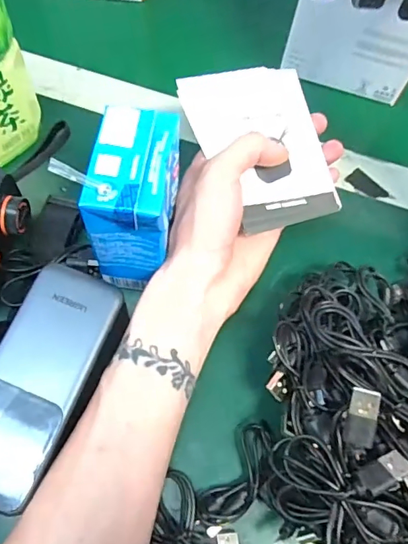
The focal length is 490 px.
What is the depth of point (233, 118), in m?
0.316
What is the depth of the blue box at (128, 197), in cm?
28.8
